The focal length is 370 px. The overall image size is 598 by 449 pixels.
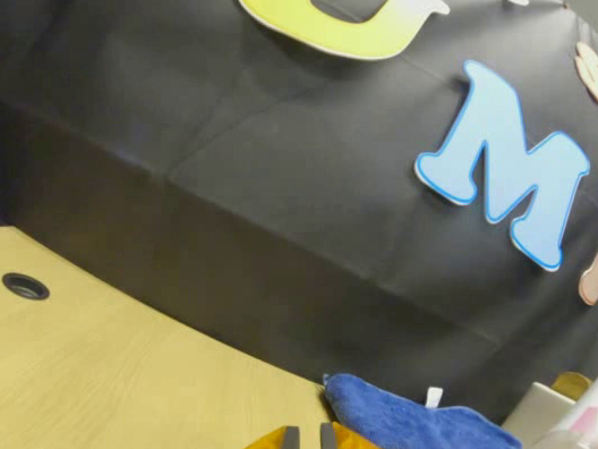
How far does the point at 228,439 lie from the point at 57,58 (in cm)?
63.6

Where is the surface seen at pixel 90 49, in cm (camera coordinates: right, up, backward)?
(-32.0, 32.4, -43.5)

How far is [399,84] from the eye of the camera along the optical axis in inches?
21.72

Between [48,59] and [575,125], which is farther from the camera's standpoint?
[575,125]

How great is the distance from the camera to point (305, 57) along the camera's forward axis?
51.6 centimetres

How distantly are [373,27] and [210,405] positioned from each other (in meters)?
0.656

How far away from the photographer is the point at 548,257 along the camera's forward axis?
1.898 ft

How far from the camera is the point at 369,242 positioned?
52.2cm

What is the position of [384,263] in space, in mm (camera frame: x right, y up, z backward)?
(127, -64, -525)

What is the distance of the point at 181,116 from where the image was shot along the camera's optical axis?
1.556 feet

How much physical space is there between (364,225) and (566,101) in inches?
24.72

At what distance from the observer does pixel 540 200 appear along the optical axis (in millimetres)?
583

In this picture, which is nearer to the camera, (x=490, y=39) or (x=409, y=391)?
(x=409, y=391)

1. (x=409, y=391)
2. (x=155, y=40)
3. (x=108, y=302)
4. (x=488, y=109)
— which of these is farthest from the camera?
(x=488, y=109)

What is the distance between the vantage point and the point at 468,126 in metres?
0.568

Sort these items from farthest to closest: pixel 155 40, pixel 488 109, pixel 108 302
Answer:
pixel 488 109 → pixel 155 40 → pixel 108 302

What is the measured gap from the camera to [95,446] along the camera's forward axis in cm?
15.6

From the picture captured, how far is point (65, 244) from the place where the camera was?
0.458 meters

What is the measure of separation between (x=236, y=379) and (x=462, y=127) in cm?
56.7

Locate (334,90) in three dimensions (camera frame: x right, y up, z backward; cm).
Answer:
(5.3, 23.9, -52.8)

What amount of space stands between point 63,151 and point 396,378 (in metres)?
0.653

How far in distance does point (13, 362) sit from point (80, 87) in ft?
1.445
